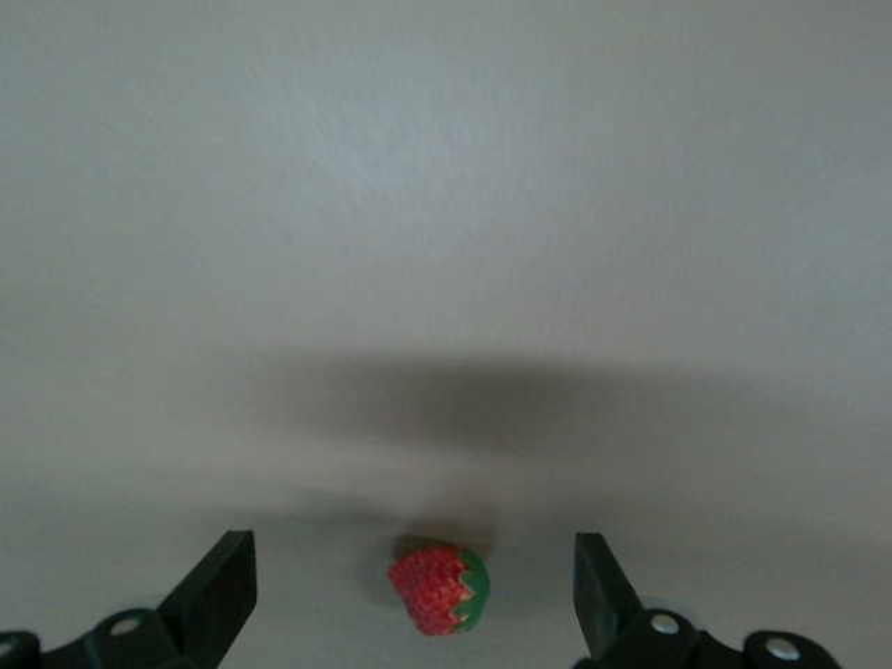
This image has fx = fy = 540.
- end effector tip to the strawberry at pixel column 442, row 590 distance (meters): 0.044
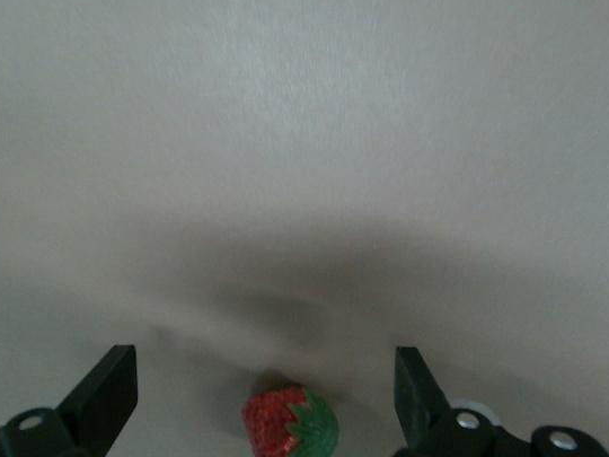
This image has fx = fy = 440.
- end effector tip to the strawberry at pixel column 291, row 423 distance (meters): 0.024
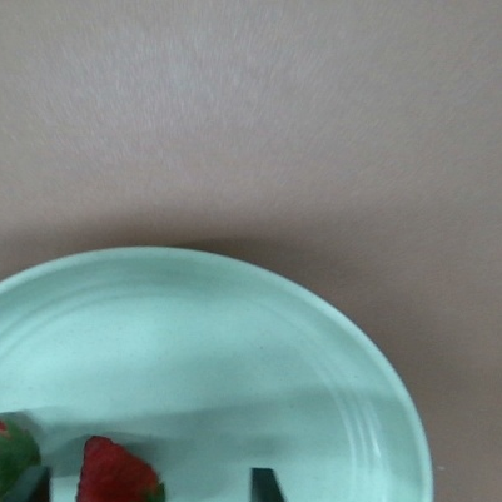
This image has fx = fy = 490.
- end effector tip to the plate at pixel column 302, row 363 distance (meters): 0.070
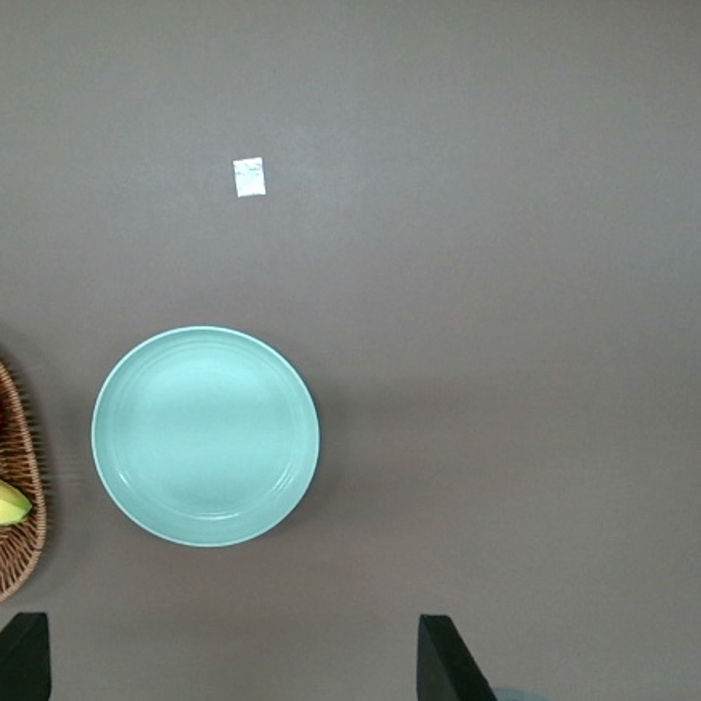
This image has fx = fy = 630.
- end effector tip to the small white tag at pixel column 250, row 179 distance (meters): 0.432
